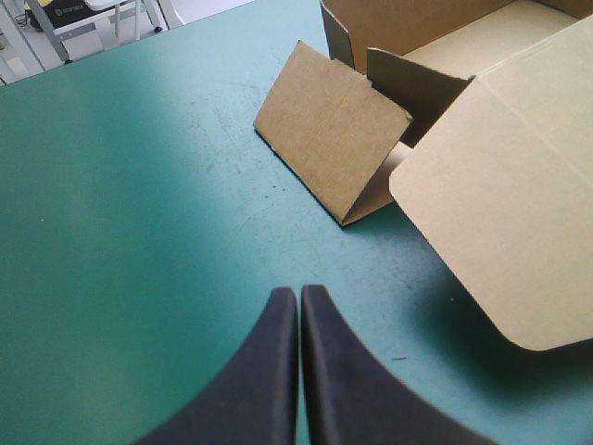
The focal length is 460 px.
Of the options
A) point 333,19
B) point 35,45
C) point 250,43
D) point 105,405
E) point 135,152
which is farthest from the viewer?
point 35,45

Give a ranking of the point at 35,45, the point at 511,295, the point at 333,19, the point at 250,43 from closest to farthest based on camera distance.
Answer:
1. the point at 511,295
2. the point at 333,19
3. the point at 250,43
4. the point at 35,45

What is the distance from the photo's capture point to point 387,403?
0.07 metres

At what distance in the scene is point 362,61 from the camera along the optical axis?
493 millimetres

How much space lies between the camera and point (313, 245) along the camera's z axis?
0.36 meters

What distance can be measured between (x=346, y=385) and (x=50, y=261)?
0.40m

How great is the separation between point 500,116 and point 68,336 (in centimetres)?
33.0

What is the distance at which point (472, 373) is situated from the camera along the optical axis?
27.2 centimetres

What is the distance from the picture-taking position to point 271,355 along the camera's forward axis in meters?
0.08

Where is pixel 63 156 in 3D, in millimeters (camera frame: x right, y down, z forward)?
(-261, -49, 525)

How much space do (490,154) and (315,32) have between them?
0.44 meters

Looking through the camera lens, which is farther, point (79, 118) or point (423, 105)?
point (79, 118)

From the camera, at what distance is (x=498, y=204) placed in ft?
0.77

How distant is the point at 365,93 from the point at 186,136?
220mm

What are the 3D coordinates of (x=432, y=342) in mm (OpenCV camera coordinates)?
(87, 90, 289)

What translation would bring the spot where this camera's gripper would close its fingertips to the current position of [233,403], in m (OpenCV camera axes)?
(-0.011, -0.001, -0.051)

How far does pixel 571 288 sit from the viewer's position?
0.693 ft

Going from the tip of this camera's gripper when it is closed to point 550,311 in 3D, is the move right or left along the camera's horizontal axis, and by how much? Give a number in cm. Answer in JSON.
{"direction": "right", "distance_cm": 11.9}

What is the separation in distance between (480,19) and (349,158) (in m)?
0.31

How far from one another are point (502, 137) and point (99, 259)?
330 millimetres

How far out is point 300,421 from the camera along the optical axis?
271mm

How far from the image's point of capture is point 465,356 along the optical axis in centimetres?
28.0

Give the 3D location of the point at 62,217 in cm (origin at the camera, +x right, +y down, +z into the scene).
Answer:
(-22.4, 1.7, 44.8)

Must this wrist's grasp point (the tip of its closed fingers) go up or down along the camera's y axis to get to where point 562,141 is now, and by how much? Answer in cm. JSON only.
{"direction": "up", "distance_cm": 5.9}

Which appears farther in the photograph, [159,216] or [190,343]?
[159,216]

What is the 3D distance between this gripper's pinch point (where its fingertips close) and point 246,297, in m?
0.23

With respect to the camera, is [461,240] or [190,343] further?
[190,343]
